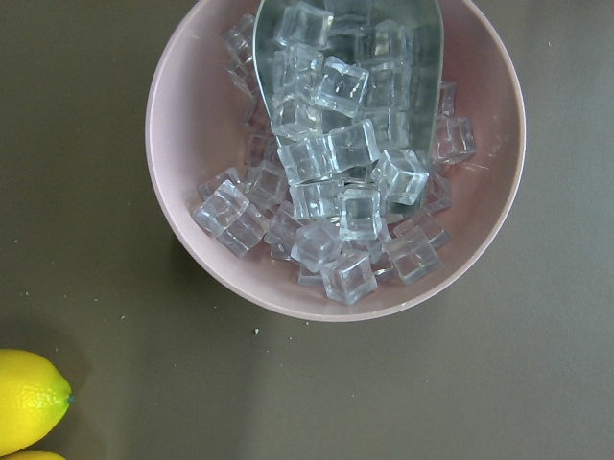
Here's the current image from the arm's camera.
The camera sees the metal scoop at column 422, row 57 at a depth of 23.8 centimeters.
From the lens, the spot at pixel column 334, row 312 is about 23.6 centimeters away.
The camera sees the spot at pixel column 389, row 372 at a depth of 32.6 centimeters.
